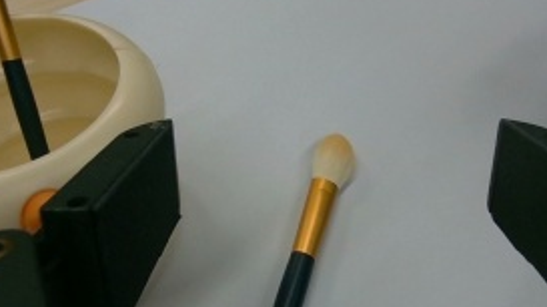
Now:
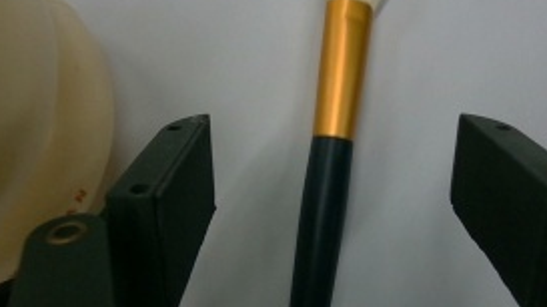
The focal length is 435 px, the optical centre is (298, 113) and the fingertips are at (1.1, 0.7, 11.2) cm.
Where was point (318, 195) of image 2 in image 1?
[289, 287]
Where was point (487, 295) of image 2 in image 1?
out of view
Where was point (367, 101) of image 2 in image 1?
[327, 239]
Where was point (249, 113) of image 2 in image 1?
[253, 235]
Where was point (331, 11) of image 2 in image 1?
[313, 185]
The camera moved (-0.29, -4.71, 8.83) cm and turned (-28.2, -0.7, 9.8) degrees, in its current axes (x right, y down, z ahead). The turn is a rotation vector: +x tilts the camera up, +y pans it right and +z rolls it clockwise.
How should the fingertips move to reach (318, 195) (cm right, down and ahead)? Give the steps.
In image 1: (289, 287)
Lens distortion: small
Without the rotation = (289, 287) rotated by (28.2, 0.7, -9.8) degrees = (305, 64)
Disparity in y = 64 - 195 = -131 px
Pixels from centre = 64 - 113 = -49 px
Depth = (focal length * move down - pixels from centre * move ahead) / disparity = (435 * (-4.71) - (-49) * 8.83) / (-131) = (-2048.85 - (-432.67)) / (-131) = -1616.18 / (-131) = 12.3 cm
Right of the camera = (x - centre x) * depth / focal length = (318 - 298) * 12.3 / 435 = 0.6 cm
Down from the camera = (y - centre y) * depth / focal length = (195 - 113) * 12.3 / 435 = 2.3 cm
Offset = (right, down, depth) - fingertips = (0.6, 2.3, 12.3) - (1.1, 0.7, 11.2) = (-0.5, 1.6, 1.1) cm
Would the fingertips close on that exact spot? no
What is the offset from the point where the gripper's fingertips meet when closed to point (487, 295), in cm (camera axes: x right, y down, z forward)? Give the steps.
In image 1: out of view, so can't triangulate
Depth by eye ~ 12.5 cm
Right of the camera = (x - centre x) * depth / focal length = (487 - 298) * 12.5 / 435 = 5.4 cm
Down from the camera = (y - centre y) * depth / focal length = (295 - 113) * 12.5 / 435 = 5.2 cm
Offset = (right, down, depth) - fingertips = (5.4, 5.2, 12.5) - (1.1, 0.7, 11.2) = (4.3, 4.5, 1.3) cm
Would the fingertips close on that exact spot? no
